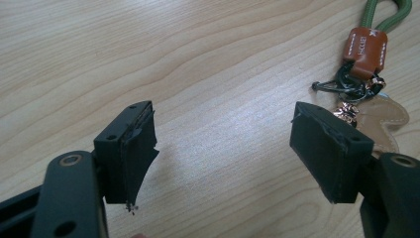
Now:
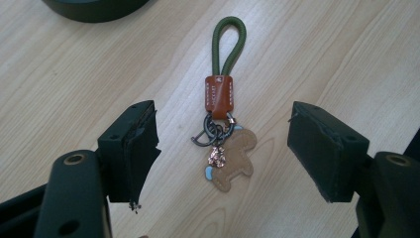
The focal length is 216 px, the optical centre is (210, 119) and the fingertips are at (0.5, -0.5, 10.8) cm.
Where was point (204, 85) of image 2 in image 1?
[349, 35]
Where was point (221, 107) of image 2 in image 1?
[369, 61]
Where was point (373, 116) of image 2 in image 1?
out of view
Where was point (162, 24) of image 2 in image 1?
out of view
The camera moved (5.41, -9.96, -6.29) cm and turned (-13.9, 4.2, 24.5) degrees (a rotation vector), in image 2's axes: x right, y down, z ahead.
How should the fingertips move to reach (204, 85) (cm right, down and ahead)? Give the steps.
Same point in image 1: (349, 35)
Lens distortion: small
Without the rotation = (349, 35) rotated by (13.9, -4.2, -24.5) degrees = (285, -84)
Parallax in y = -84 − 85 = -169 px
Pixels from centre = -84 − 119 = -203 px
Depth = (focal length × move down − pixels from centre × move ahead) ÷ parallax = (216 × (-9.96) − (-203) × (-6.29)) ÷ (-169) = (-2151.36 − 1276.87) ÷ (-169) = -3428.23 ÷ (-169) = 20.3 cm
Right of the camera = (x − centre x) × depth ÷ focal length = (204 − 210) × 20.3 ÷ 216 = -0.6 cm
Down from the camera = (y − centre y) × depth ÷ focal length = (85 − 119) × 20.3 ÷ 216 = -3.2 cm
From the fingertips = (right, down, depth) − fingertips = (-0.6, -3.2, 20.3) − (0.5, -0.5, 10.8) = (-1.1, -2.7, 9.5) cm
Between the fingers? no
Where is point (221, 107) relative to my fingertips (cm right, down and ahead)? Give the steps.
Same point in image 1: (369, 61)
Lens distortion: small
Without the rotation = (369, 61) rotated by (13.9, -4.2, -24.5) degrees = (314, -61)
Parallax in y = -61 − 107 = -168 px
Pixels from centre = -61 − 119 = -180 px
Depth = (focal length × move down − pixels from centre × move ahead) ÷ parallax = (216 × (-9.96) − (-180) × (-6.29)) ÷ (-168) = (-2151.36 − 1132.2) ÷ (-168) = -3283.56 ÷ (-168) = 19.5 cm
Right of the camera = (x − centre x) × depth ÷ focal length = (221 − 210) × 19.5 ÷ 216 = 1.0 cm
Down from the camera = (y − centre y) × depth ÷ focal length = (107 − 119) × 19.5 ÷ 216 = -1.1 cm
From the fingertips = (right, down, depth) − fingertips = (1.0, -1.1, 19.5) − (0.5, -0.5, 10.8) = (0.5, -0.6, 8.7) cm
Between the fingers? no
